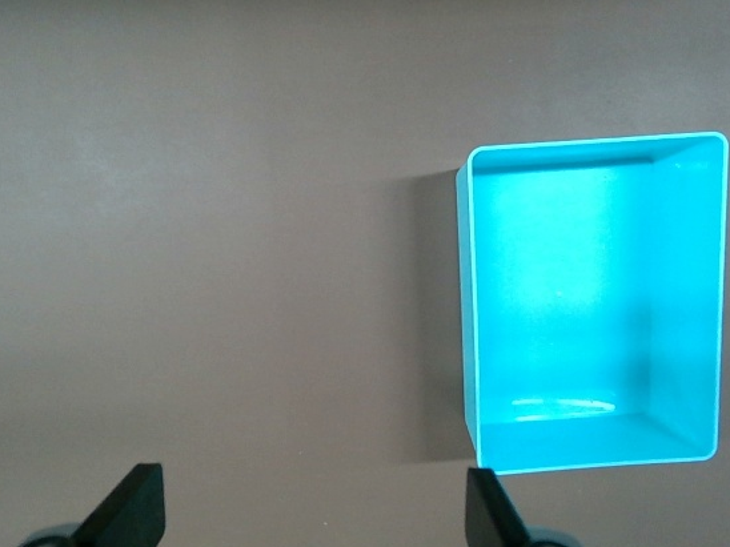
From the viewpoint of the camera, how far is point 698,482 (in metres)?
0.629

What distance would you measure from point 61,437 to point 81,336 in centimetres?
12.9

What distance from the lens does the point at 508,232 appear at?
58.6cm

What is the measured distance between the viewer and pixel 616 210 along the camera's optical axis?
58.7 cm

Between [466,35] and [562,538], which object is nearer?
[466,35]

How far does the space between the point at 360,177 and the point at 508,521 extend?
0.488 metres

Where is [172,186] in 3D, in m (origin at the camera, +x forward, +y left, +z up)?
(0.570, 0.214, 0.096)

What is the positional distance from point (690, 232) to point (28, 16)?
2.403 feet

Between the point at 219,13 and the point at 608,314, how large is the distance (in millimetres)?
548

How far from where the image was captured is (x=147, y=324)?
0.586 m

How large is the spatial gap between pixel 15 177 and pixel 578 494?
75.6cm

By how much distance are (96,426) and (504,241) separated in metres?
0.525

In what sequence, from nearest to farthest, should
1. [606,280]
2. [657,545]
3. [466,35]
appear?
[466,35] < [606,280] < [657,545]

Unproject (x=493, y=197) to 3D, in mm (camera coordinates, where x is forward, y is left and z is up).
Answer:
(581, -143, 85)

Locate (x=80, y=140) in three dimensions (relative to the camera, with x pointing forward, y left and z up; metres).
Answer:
(0.561, 0.313, 0.147)

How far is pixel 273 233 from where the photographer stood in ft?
1.900

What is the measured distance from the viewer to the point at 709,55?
0.571 metres

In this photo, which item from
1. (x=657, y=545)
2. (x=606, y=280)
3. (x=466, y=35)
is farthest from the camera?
(x=657, y=545)

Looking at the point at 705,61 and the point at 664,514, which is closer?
the point at 705,61

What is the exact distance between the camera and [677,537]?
0.636 m

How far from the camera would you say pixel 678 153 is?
54.5 cm

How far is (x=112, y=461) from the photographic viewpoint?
60.4cm

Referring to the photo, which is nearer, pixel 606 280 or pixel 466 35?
pixel 466 35
